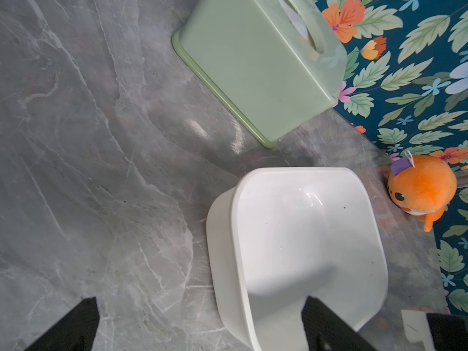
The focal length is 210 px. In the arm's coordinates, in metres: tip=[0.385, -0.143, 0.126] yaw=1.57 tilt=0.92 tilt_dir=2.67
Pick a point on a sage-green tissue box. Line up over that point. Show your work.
Sage-green tissue box: pixel (260, 46)
Where the gripper would land: (139, 286)
Offset right in the image ≈ 0.078 m
Offset up in the image ≈ 0.214 m
Image right, in the arm's axes = (cos(yaw), sin(yaw)) = (cos(1.57), sin(1.57)) = (0.001, 1.000)
Image up, in the arm's axes = (-sin(yaw), cos(yaw)) = (-1.000, 0.001)
Move = offset right × image right + offset up × image up = 0.078 × (0.001, 1.000) + 0.214 × (-1.000, 0.001) = (-0.214, 0.078) m
Target = tip + move = (0.385, -0.143) + (-0.214, 0.078) = (0.171, -0.065) m
Distance to move = √((-0.214)² + 0.078²) = 0.228 m
Lined up already (within 0.02 m)? 0.228 ≥ 0.02, so no
